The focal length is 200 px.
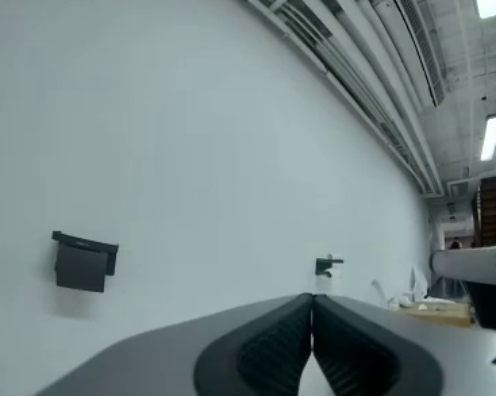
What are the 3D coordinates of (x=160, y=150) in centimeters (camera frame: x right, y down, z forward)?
(-31.6, -16.4, 73.1)

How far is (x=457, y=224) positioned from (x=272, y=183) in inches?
246.48

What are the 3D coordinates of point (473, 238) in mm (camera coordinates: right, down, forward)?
(5863, 1151, 3270)

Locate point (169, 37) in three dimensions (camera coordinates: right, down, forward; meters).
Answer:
(-0.380, -0.685, 0.776)

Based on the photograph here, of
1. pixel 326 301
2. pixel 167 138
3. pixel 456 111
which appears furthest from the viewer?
pixel 456 111

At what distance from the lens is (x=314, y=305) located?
95 mm

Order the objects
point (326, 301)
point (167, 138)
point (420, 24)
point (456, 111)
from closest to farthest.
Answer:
point (326, 301), point (167, 138), point (420, 24), point (456, 111)

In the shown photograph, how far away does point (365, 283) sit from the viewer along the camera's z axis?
1426mm

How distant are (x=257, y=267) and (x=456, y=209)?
19.892 ft

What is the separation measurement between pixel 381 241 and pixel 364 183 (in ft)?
2.153

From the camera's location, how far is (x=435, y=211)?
158.87 inches

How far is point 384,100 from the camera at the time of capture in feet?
4.790

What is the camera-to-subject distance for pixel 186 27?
823 mm

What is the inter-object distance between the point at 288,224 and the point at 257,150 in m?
0.407

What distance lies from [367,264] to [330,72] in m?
1.661

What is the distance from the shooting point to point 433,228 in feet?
12.785

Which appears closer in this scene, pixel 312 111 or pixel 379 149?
pixel 312 111

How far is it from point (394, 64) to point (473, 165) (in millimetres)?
3136

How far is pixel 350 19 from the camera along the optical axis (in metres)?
0.917

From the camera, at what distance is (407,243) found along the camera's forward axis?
229.0cm

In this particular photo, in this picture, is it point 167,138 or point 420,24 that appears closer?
point 167,138

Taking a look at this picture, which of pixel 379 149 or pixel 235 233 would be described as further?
pixel 379 149

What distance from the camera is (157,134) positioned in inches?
28.76
